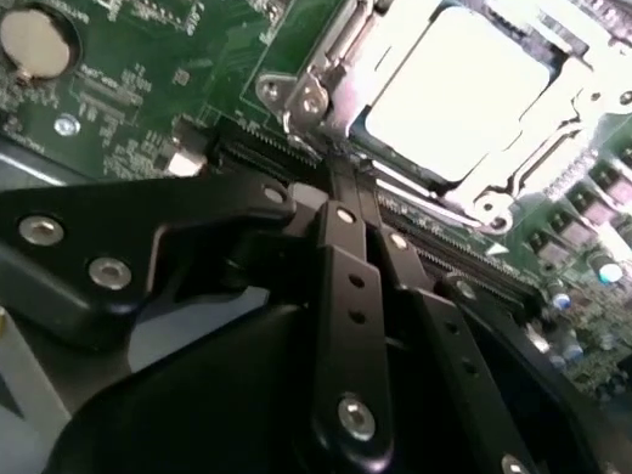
Prompt: Has the spot at pixel (145, 6) got more than 0.082 metres of space between it and the camera?
Response: yep

Prompt: Checking: how far is the silvery cpu cover seen at (585, 77) from the spot at pixel (398, 266)?
Response: about 0.083 metres

Prompt: Quick one: depth of the silvery cpu cover seen at (585, 77)?
Response: about 0.138 metres

